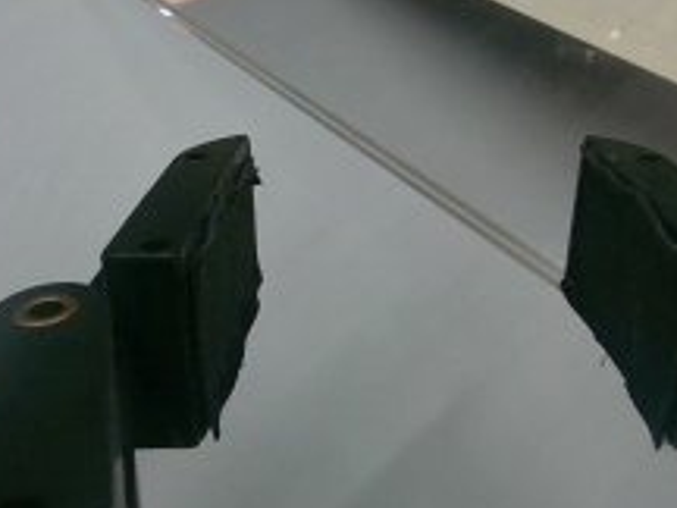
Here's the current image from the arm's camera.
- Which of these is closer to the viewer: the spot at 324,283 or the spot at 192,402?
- The spot at 192,402.
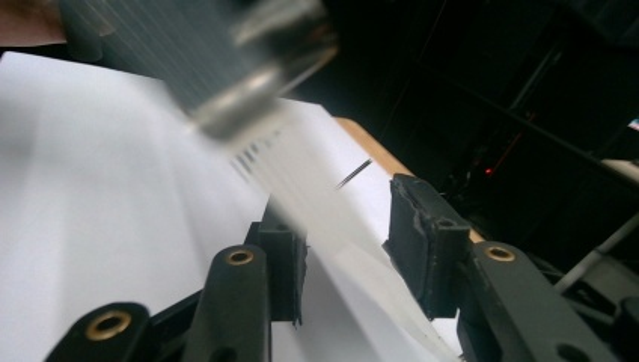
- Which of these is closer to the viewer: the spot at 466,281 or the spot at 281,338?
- The spot at 466,281.
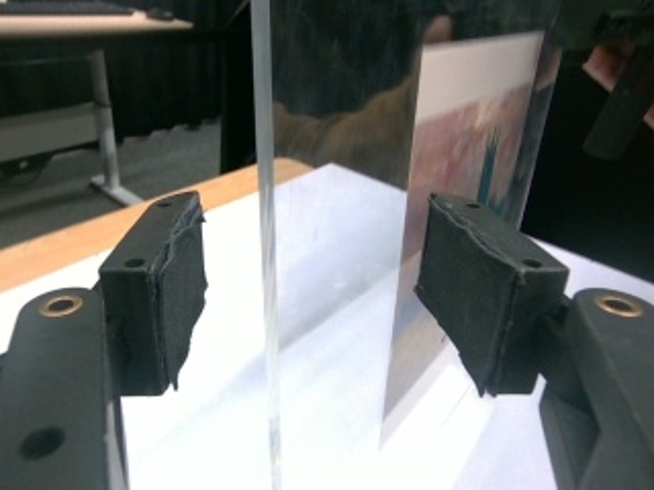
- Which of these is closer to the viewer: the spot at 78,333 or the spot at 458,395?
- The spot at 78,333.
